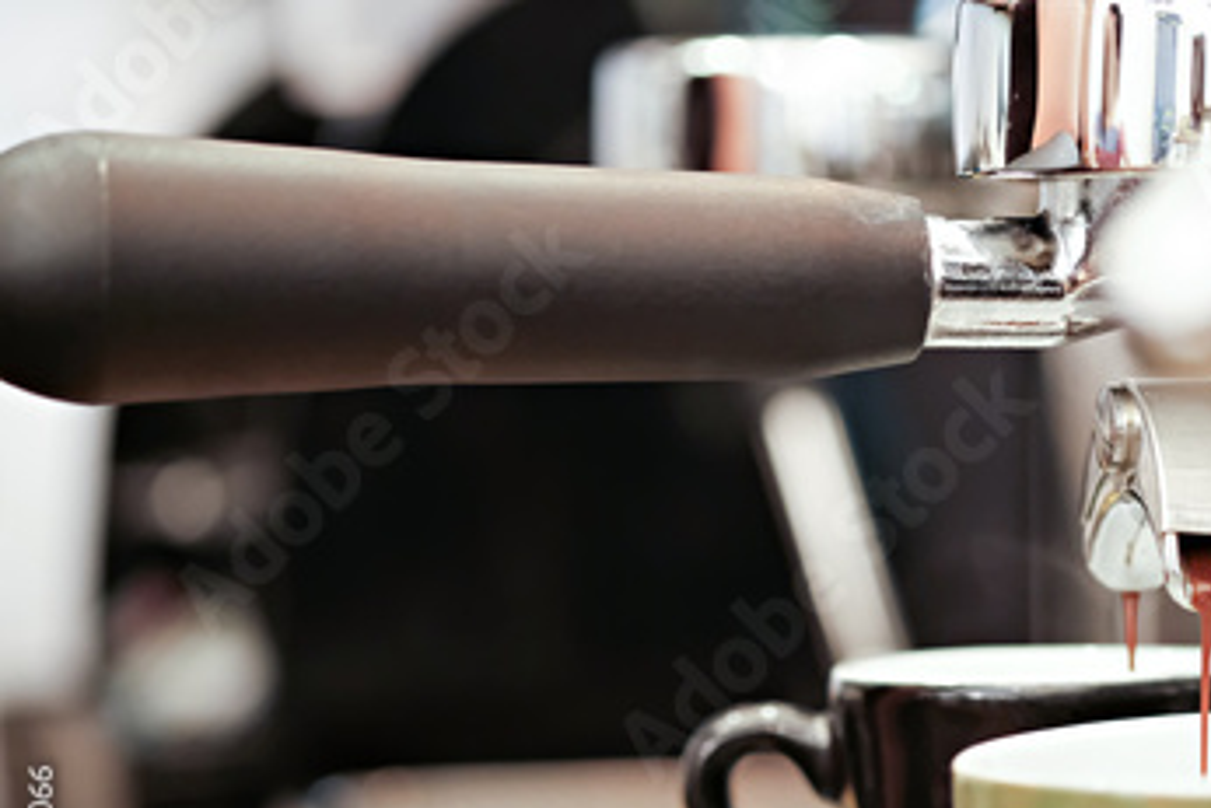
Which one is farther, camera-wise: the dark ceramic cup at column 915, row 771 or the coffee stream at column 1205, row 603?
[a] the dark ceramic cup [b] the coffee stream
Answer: a
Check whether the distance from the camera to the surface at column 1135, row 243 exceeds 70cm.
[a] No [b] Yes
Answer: a
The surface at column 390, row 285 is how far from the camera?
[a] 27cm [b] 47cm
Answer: b
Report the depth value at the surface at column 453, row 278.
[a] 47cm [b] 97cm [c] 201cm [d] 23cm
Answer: a
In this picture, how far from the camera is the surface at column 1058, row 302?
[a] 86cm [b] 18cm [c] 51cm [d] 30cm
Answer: c
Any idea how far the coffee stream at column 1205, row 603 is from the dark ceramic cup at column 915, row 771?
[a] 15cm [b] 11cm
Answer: b
